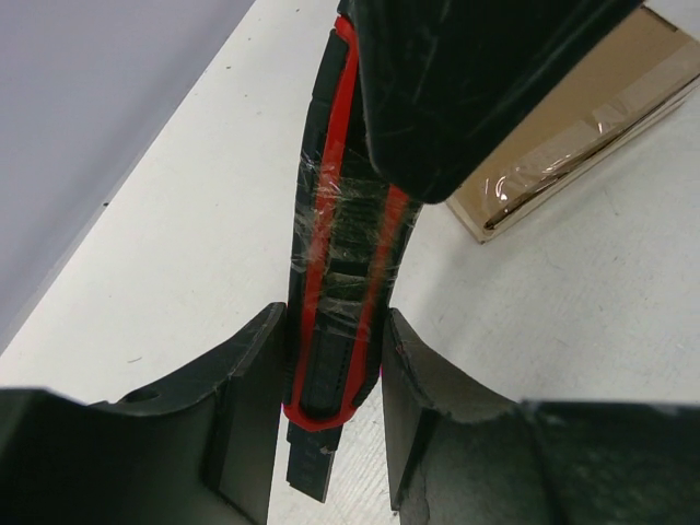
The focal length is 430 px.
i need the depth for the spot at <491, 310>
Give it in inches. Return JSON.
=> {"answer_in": 12.3}
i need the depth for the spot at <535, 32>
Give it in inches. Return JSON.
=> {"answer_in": 2.3}
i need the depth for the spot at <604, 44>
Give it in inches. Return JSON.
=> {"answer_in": 11.6}
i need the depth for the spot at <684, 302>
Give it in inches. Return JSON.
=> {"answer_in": 11.1}
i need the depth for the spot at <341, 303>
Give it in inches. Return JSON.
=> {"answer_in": 5.1}
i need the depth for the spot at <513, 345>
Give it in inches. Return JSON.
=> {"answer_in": 11.9}
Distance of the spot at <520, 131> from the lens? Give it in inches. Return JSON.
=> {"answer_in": 11.5}
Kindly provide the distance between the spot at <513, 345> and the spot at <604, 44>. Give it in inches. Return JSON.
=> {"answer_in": 8.6}
